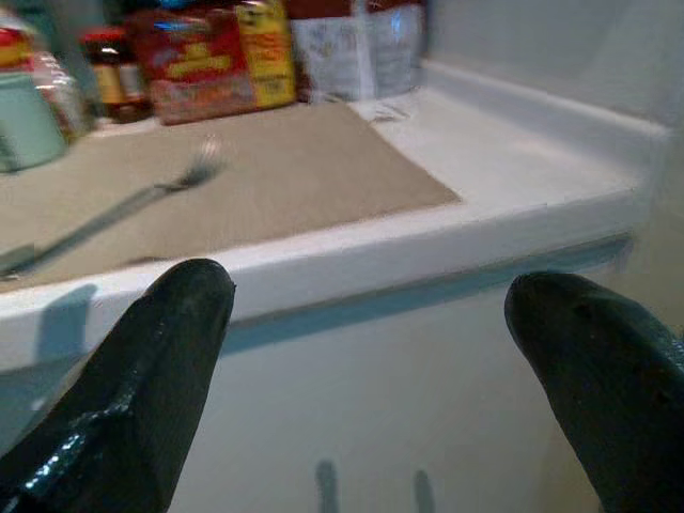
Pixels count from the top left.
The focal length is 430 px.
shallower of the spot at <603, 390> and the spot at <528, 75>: The spot at <603, 390>
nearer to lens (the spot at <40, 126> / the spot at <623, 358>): The spot at <623, 358>
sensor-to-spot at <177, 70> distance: 50.2 centimeters
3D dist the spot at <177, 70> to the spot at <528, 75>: 38.2 centimeters
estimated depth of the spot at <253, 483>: 35.5 centimeters
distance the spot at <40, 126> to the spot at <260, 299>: 35.6 centimeters
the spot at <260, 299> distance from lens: 24.5 centimeters
